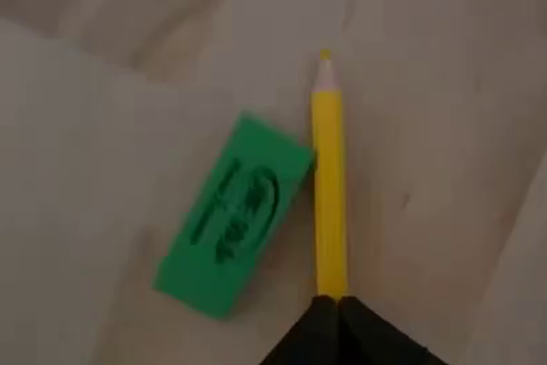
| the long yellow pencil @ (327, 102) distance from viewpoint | 107 mm |
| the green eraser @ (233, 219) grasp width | 20 mm |
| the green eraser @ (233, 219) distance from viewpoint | 108 mm |
